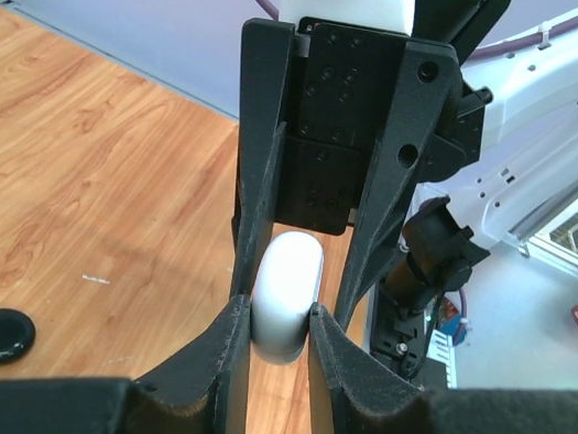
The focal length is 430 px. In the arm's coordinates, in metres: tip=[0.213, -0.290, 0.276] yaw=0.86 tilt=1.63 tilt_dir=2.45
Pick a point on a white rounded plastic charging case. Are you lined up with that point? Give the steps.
White rounded plastic charging case: pixel (286, 275)
Going straight down, the gripper lands at: (278, 308)
Offset right in the image ~ -0.002 m
Offset up in the image ~ 0.002 m
Image right, in the arm's axes = (cos(yaw), sin(yaw)) = (cos(0.86), sin(0.86)) = (0.652, 0.758)
Image up, in the arm's axes = (-sin(yaw), cos(yaw)) = (-0.758, 0.652)
Move = offset right * image right + offset up * image up = -0.002 * (0.652, 0.758) + 0.002 * (-0.758, 0.652) = (-0.003, 0.000) m
Target = tip + move = (0.213, -0.290) + (-0.003, 0.000) = (0.210, -0.290) m
Length of the move = sqrt((-0.003)**2 + 0.000**2) = 0.003 m
Lined up (within 0.02 m)? 0.003 < 0.02, so yes
